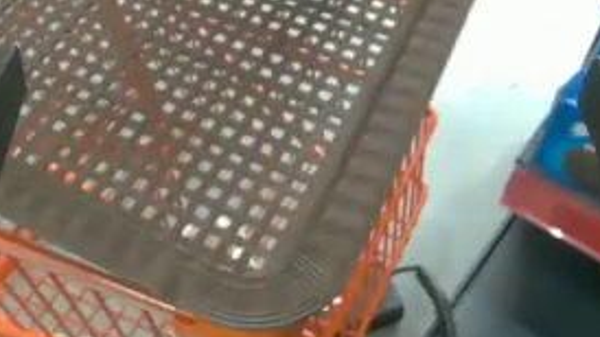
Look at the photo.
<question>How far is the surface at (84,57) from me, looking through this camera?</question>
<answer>37.1 cm</answer>
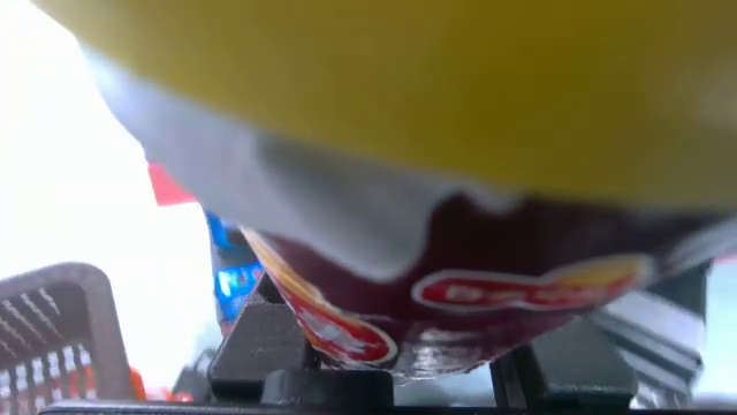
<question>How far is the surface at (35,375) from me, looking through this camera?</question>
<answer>31.0 cm</answer>
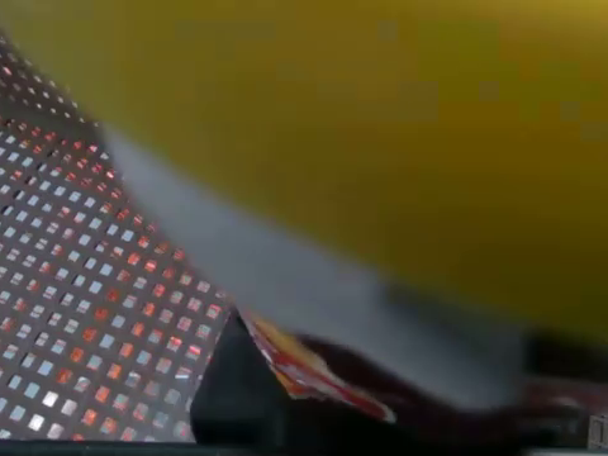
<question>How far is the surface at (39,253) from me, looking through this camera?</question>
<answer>23.5 cm</answer>
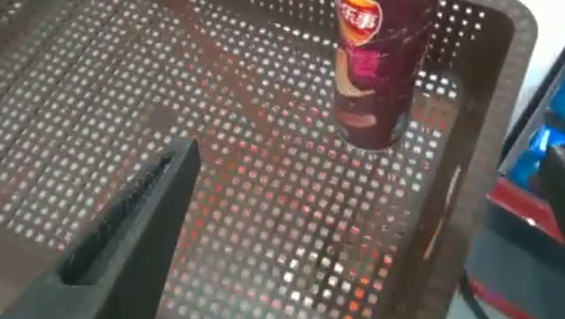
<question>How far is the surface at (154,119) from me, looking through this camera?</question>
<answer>42.1 cm</answer>
